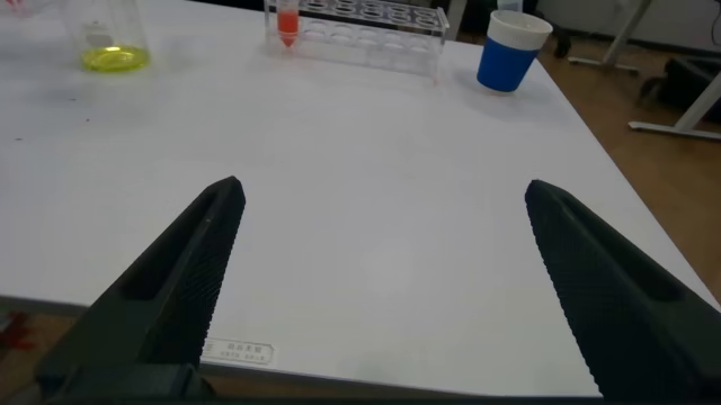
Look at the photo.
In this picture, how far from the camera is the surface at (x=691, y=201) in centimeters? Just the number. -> 161.4
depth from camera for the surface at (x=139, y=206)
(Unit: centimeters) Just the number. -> 28.1
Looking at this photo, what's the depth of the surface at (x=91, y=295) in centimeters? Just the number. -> 22.5
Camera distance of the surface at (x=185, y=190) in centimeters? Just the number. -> 30.0
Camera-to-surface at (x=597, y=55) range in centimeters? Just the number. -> 287.3
